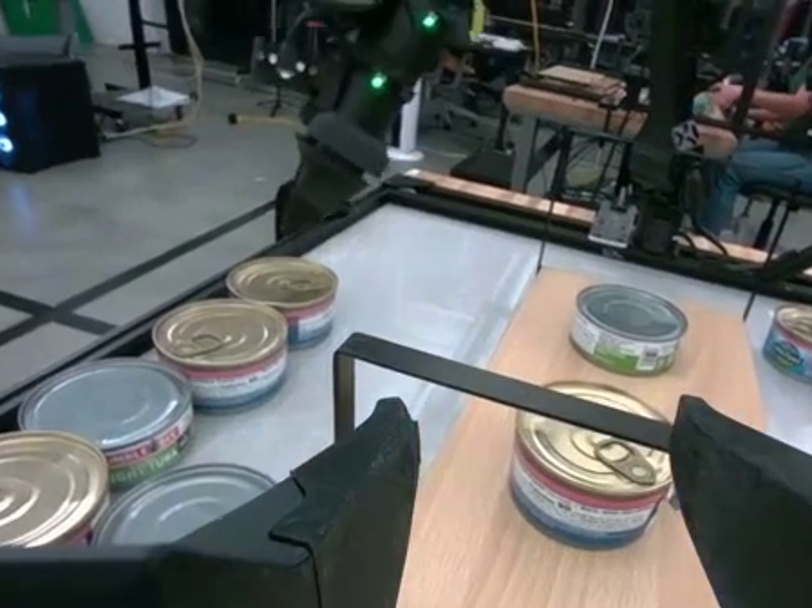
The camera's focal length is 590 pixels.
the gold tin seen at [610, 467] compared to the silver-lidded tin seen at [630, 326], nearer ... The gold tin.
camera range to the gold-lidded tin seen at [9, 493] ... 10.9 in.
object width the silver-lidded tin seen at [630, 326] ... 3.1 in.
